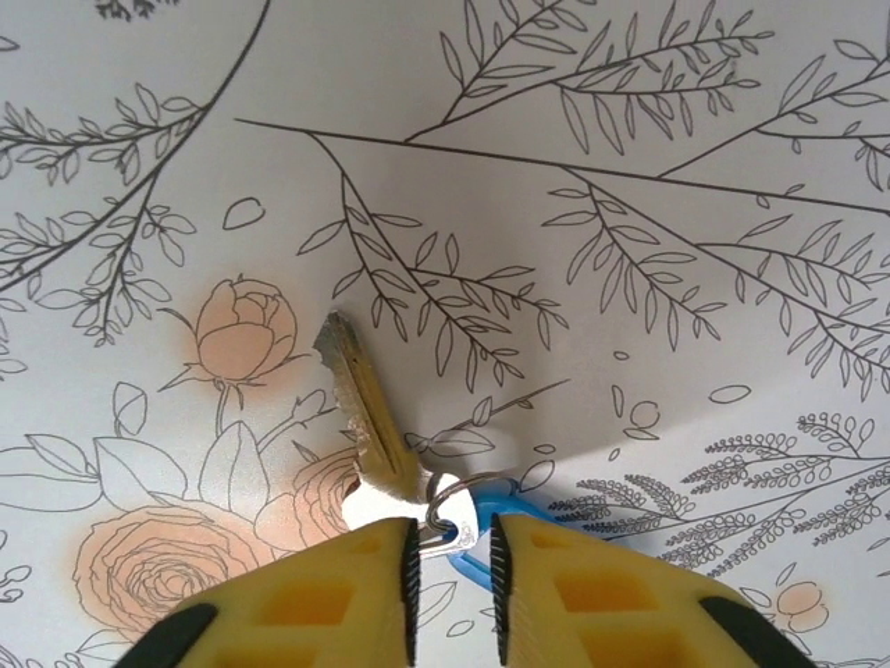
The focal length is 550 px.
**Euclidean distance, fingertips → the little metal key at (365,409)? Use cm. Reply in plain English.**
It's 2.7 centimetres.

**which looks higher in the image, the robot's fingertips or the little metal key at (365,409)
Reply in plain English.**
In the image, the little metal key at (365,409) appears higher than the robot's fingertips.

